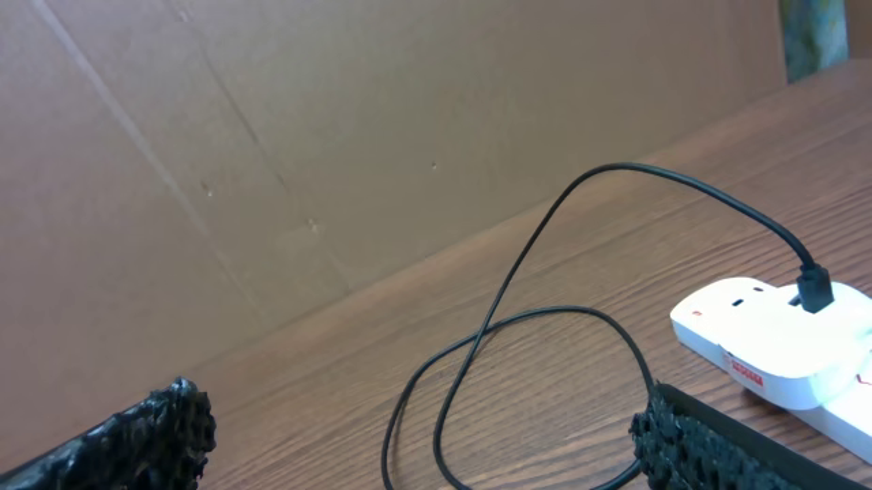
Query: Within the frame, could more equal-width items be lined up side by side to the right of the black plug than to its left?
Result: No.
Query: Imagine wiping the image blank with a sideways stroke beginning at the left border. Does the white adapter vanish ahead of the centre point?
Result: No.
